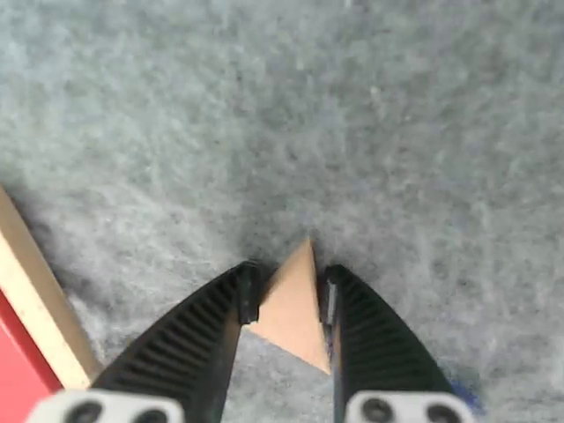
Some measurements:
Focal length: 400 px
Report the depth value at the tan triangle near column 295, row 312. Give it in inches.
4.5 inches from the camera.
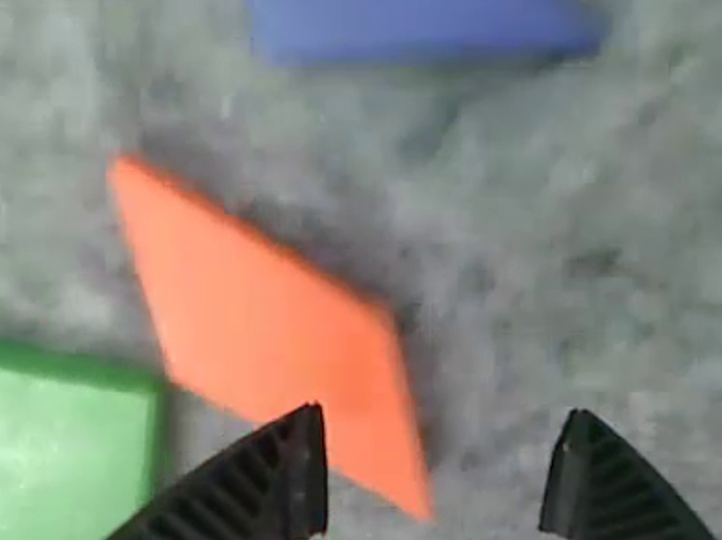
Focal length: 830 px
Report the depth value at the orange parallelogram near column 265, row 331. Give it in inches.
5.0 inches from the camera.
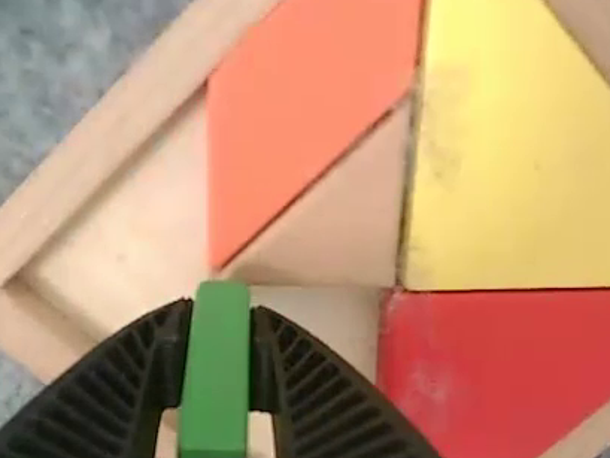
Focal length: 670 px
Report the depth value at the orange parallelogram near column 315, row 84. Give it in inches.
4.5 inches from the camera.
